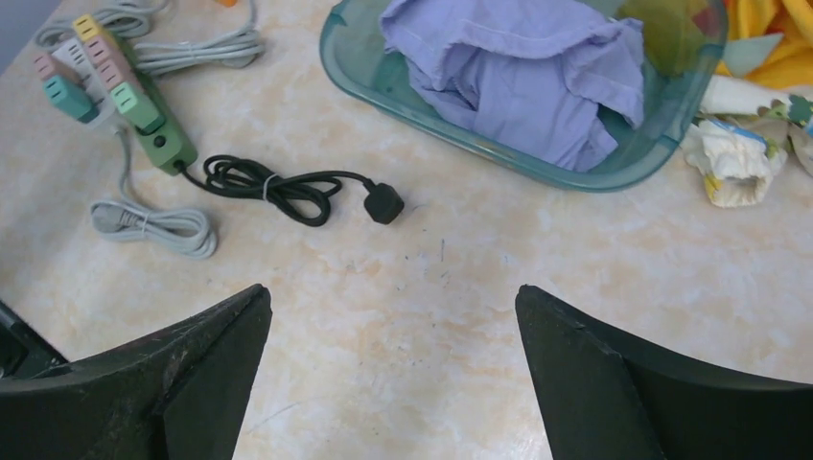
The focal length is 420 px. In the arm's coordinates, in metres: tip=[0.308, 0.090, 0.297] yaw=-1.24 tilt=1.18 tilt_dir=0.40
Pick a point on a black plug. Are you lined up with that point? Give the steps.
Black plug: at (382, 201)
Spot straight below the gripper: (445, 336)
Error right in the picture ≈ -0.059 m
Error up in the picture ≈ 0.132 m
Picture right, in the arm's axes = (cos(yaw), sin(yaw)) = (cos(-1.24), sin(-1.24)) = (0.325, -0.946)
Picture up, in the arm's axes = (-sin(yaw), cos(yaw)) = (0.946, 0.325)
Move = error right × picture right + error up × picture up = -0.059 × (0.325, -0.946) + 0.132 × (0.946, 0.325) = (0.106, 0.099) m
New position = tip + move = (0.308, 0.090) + (0.106, 0.099) = (0.414, 0.189) m
Length of the move = √(0.106² + 0.099²) = 0.145 m
Lined up (within 0.02 m)? 0.145 ≥ 0.02, so no
